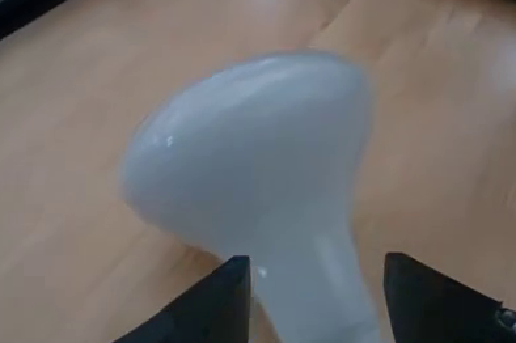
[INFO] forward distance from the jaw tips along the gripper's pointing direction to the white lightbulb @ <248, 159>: 27 mm
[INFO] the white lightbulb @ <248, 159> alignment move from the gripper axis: Left 19 mm, then up 23 mm
